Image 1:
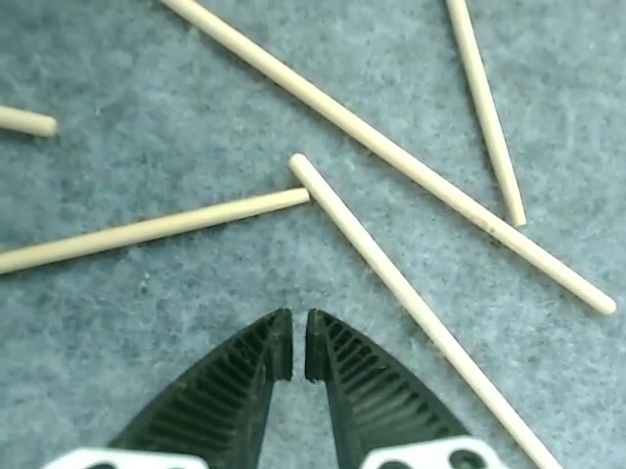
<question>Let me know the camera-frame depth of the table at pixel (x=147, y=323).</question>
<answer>approx. 0.126 meters</answer>
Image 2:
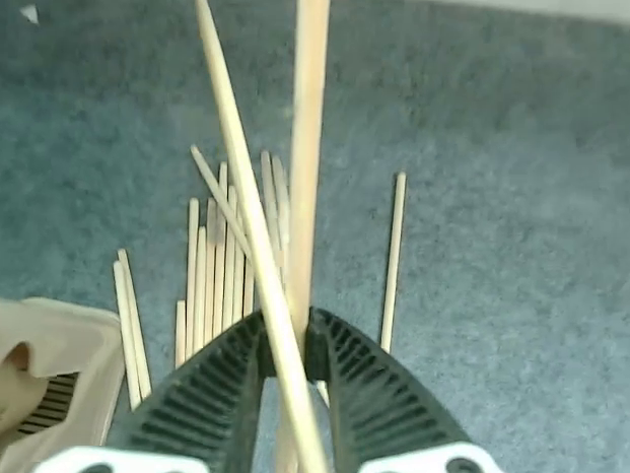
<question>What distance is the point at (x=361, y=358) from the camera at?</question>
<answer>approx. 0.107 meters</answer>
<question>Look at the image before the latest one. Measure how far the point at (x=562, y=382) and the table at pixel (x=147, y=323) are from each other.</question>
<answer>approx. 0.131 meters</answer>
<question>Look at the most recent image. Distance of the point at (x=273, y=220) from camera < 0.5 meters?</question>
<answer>yes</answer>
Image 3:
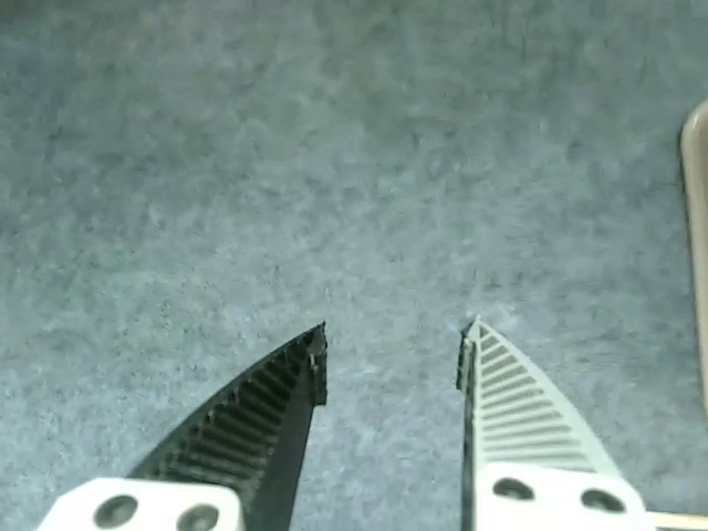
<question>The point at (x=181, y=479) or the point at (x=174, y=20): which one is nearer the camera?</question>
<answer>the point at (x=181, y=479)</answer>
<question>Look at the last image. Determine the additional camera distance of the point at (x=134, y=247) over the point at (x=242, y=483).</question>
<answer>approx. 0.154 meters</answer>
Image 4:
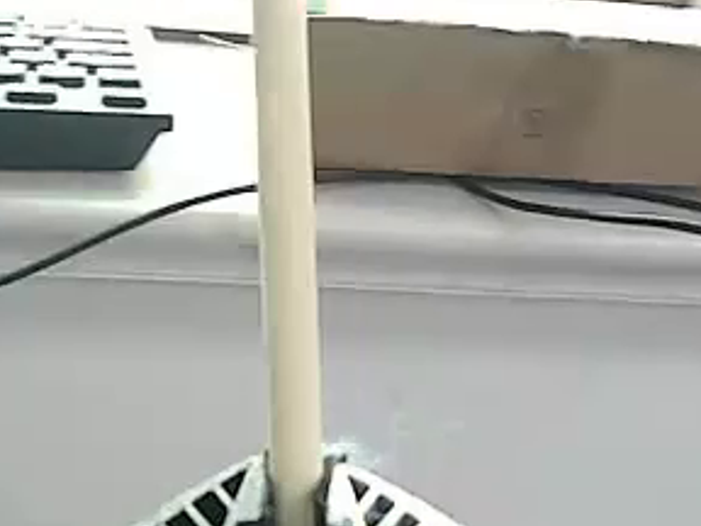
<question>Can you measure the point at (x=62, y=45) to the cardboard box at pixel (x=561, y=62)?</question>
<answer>approx. 0.170 meters</answer>
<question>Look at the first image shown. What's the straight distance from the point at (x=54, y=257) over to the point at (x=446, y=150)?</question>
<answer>approx. 0.119 meters</answer>
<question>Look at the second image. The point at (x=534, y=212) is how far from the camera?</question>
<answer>approx. 0.309 meters</answer>
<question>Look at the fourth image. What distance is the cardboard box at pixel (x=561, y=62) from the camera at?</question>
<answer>approx. 0.349 meters</answer>
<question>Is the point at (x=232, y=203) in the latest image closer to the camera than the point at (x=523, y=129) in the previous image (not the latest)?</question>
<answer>no</answer>
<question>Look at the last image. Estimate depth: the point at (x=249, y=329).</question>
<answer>approx. 0.378 meters</answer>
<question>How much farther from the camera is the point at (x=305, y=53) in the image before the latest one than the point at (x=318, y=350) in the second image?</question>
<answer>0.095 meters</answer>
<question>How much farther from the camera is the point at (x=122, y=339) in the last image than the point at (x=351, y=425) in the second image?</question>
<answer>0.285 meters</answer>
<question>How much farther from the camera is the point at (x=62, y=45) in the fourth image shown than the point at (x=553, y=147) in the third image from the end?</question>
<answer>0.065 meters</answer>
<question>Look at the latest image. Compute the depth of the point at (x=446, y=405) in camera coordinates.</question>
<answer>approx. 0.408 meters</answer>
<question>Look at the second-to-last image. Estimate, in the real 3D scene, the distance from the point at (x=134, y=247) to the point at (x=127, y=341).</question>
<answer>approx. 0.046 meters</answer>
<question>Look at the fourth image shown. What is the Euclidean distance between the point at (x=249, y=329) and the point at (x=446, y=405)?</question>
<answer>approx. 0.082 meters</answer>
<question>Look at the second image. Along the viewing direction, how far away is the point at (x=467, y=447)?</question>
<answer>approx. 0.079 meters</answer>
